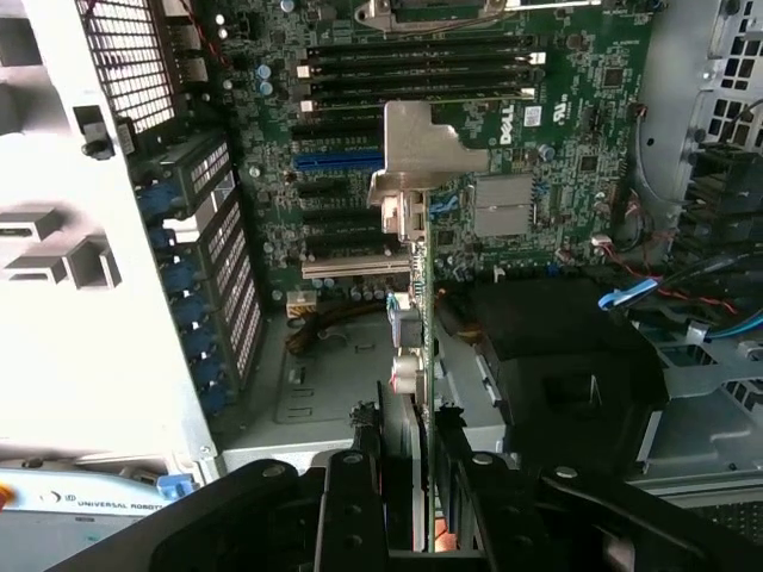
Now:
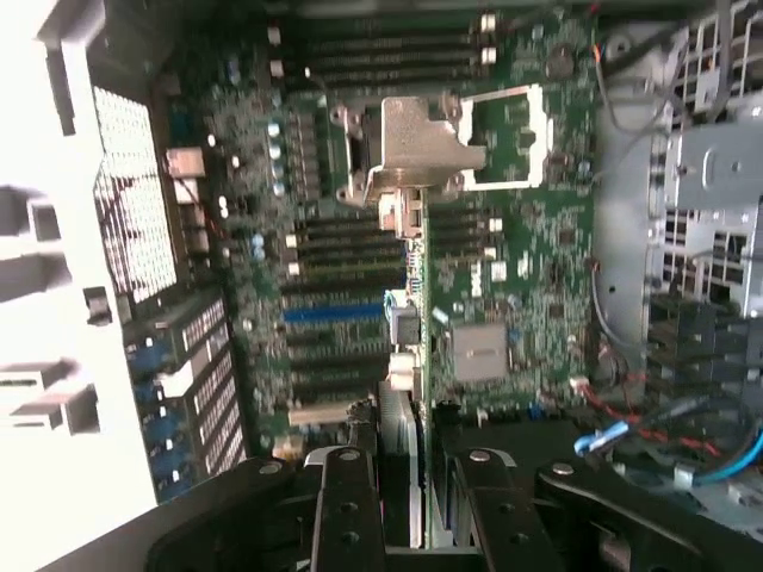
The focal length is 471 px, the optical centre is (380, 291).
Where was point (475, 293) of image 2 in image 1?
[504, 141]
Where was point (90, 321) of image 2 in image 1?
[87, 152]
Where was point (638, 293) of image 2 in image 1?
[677, 147]
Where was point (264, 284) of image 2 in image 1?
[271, 125]
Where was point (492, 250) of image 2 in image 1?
[530, 89]
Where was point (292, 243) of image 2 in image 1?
[304, 76]
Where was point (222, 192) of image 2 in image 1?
[218, 6]
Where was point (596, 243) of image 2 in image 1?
[645, 86]
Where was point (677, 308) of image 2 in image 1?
[730, 159]
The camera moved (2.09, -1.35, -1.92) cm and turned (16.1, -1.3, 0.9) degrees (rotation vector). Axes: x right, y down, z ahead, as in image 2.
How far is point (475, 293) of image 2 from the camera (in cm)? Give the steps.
In image 1: (504, 141)
Lens distortion: small
With the camera's turn undone = (504, 141) rotated by (-16.1, 1.3, -0.9) degrees = (508, 276)
Disparity in x = 508 − 475 = 33 px
Pixels from centre = 508 − 380 = 128 px
Depth = (focal length × move right − pixels from centre × move ahead) ÷ disparity = (471 × 2.09 − 128 × (-1.92)) ÷ 33 = (984.39 − (-245.76)) ÷ 33 = 1230.15 ÷ 33 = 37.3 cm
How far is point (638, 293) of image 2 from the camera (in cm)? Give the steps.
In image 1: (677, 147)
Lens distortion: small
With the camera's turn undone = (677, 147) rotated by (-16.1, 1.3, -0.9) degrees = (677, 278)
Disparity in x = 677 − 638 = 39 px
Pixels from centre = 677 − 380 = 297 px
Depth = (focal length × move right − pixels from centre × move ahead) ÷ disparity = (471 × 2.09 − 297 × (-1.92)) ÷ 39 = (984.39 − (-570.24)) ÷ 39 = 1554.63 ÷ 39 = 39.9 cm
